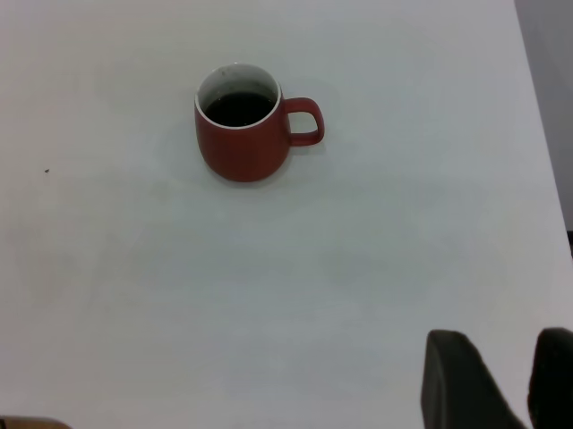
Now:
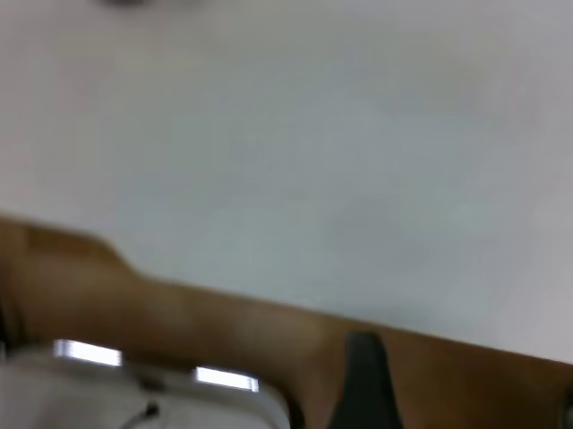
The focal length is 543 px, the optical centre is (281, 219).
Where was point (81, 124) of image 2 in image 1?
[25, 309]
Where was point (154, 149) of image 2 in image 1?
[99, 321]
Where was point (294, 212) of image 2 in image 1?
[244, 358]
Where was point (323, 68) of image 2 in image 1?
[253, 224]
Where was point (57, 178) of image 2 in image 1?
[0, 366]
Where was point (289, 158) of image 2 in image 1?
[233, 307]
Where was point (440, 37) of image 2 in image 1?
[349, 186]
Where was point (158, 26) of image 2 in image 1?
[99, 212]
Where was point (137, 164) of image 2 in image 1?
[82, 339]
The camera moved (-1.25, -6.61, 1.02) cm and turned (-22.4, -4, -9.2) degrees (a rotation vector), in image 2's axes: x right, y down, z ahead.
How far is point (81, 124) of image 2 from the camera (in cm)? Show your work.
In image 1: (25, 309)
Lens distortion: small
Corrected for the turn = (25, 309) rotated by (22.4, 4, 9.2) degrees = (70, 55)
Shift in y = 55 - 124 = -69 px
Pixels from centre = 55 - 219 = -164 px
Depth = (focal length · move down - pixels from centre · move ahead) / shift = (543 · (-6.61) - (-164) · 1.02) / (-69) = (-3589.23 - (-167.28)) / (-69) = -3421.95 / (-69) = 49.6 cm
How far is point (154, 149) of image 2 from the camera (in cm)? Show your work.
In image 1: (99, 321)
Lens distortion: small
Corrected for the turn = (99, 321) rotated by (22.4, 4, 9.2) degrees = (142, 79)
Shift in y = 79 - 149 = -70 px
Pixels from centre = 79 - 219 = -140 px
Depth = (focal length · move down - pixels from centre · move ahead) / shift = (543 · (-6.61) - (-140) · 1.02) / (-70) = (-3589.23 - (-142.8)) / (-70) = -3446.43 / (-70) = 49.2 cm
